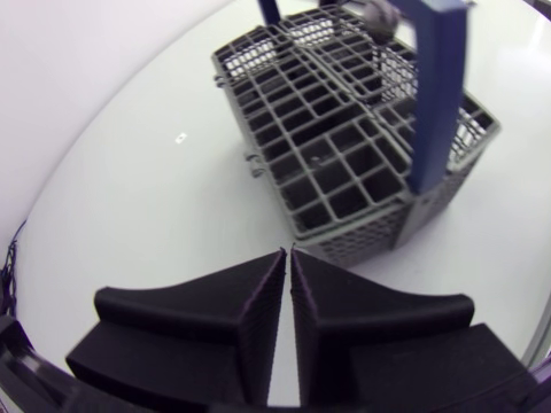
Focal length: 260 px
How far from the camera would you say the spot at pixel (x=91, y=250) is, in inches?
13.2 inches
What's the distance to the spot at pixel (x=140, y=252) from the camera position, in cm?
30.2 centimeters
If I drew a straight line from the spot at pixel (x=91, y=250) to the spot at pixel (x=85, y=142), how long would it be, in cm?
31.3 centimeters
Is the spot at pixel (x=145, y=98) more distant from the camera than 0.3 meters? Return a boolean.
True
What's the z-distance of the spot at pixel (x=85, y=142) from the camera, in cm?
49.0 centimeters
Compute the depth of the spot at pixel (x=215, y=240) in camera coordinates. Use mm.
277 millimeters
